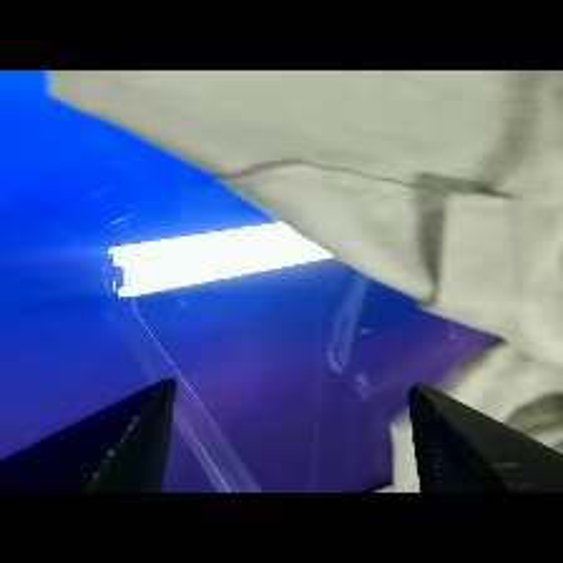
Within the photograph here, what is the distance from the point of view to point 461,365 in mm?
366

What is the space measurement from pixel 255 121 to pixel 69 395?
5.26 inches

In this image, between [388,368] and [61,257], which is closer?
[61,257]

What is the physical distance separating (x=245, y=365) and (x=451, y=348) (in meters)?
0.14

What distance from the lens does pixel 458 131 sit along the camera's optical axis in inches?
11.51

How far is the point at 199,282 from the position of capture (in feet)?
0.84

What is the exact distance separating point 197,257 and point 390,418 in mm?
169

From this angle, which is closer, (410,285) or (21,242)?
(21,242)

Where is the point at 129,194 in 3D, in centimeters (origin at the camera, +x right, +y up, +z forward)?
(-5.0, 3.6, 22.6)

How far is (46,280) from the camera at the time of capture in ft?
0.73

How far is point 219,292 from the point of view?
26.2cm

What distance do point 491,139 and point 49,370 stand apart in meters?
0.24

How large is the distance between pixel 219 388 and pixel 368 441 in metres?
0.12

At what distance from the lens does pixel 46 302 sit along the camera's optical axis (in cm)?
22.6

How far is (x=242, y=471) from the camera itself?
311mm

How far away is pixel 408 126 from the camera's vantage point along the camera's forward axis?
0.28 meters

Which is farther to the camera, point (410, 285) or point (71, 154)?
point (410, 285)

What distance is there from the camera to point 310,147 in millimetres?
256

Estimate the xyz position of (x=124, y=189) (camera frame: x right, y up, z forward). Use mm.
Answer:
(-51, 38, 224)

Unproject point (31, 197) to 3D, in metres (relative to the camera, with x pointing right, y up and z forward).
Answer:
(-0.080, 0.033, 0.210)

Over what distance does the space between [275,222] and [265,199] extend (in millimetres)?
13
